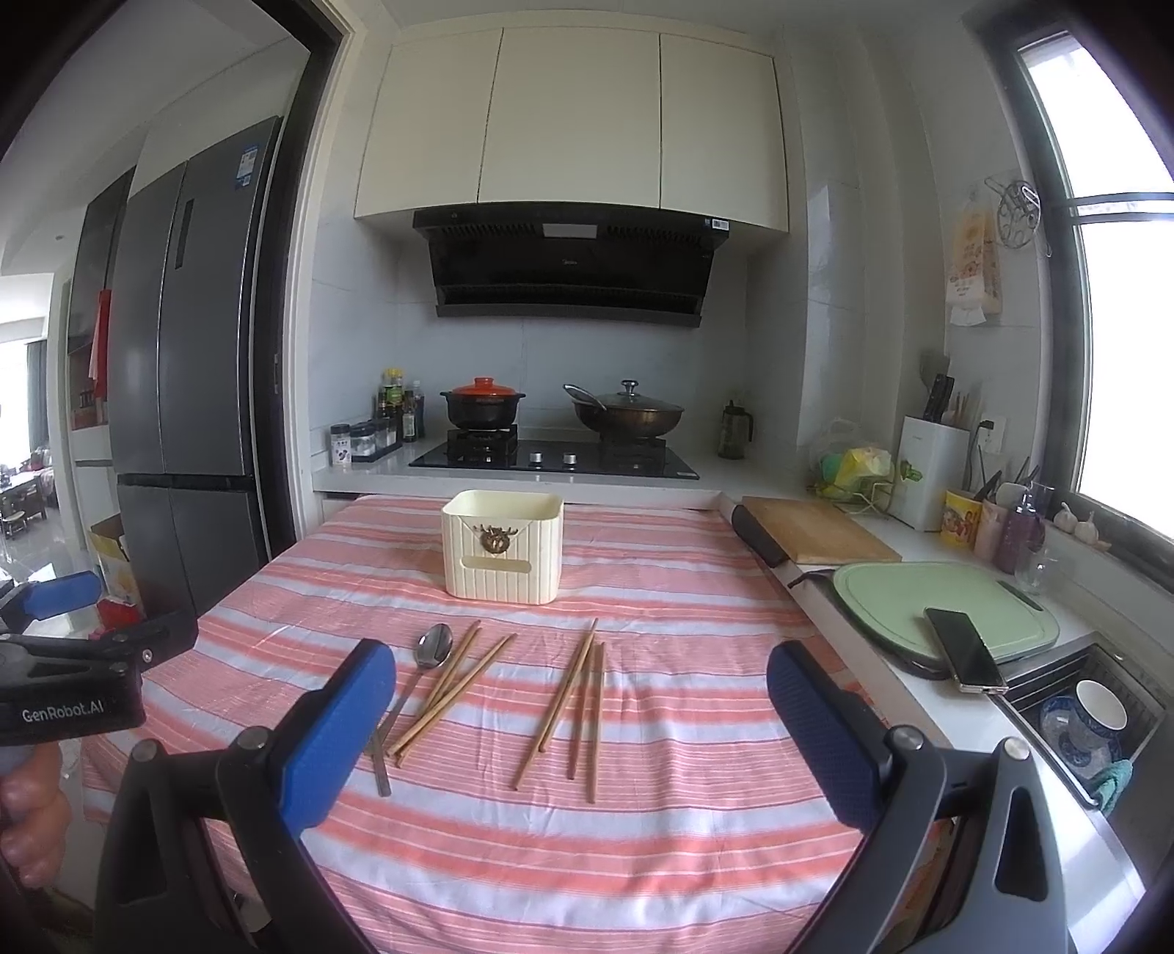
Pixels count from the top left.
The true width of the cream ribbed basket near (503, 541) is 163 millimeters.
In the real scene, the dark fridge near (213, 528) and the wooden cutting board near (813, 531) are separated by 1530 millimeters, point to point.
